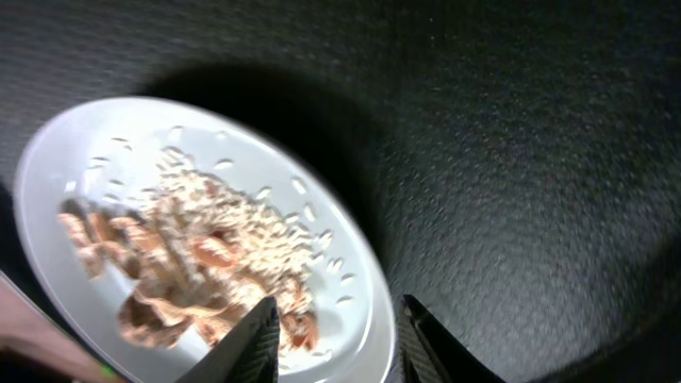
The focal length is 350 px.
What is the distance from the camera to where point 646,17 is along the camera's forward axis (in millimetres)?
91

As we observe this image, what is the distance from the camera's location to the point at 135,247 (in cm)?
16.5

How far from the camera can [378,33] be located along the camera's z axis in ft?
0.36

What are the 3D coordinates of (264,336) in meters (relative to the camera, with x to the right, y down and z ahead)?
(-0.018, 0.033, 0.079)

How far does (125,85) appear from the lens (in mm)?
144

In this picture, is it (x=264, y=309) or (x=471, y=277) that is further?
(x=471, y=277)

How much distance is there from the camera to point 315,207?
5.47 inches

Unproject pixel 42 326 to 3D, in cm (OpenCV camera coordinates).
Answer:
(-22.7, 10.1, 26.0)

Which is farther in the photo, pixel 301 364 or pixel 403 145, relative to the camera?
pixel 301 364

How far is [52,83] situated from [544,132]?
0.20 meters

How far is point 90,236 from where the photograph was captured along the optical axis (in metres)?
0.17

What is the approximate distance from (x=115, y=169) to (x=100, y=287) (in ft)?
0.28

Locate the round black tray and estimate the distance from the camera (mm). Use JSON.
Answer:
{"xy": [511, 160], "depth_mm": 115}

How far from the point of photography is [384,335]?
0.15 meters

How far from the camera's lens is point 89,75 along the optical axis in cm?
14.6

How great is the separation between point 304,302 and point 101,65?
134 mm

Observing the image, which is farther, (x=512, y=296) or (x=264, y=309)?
(x=512, y=296)

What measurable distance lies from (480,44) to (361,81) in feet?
0.13
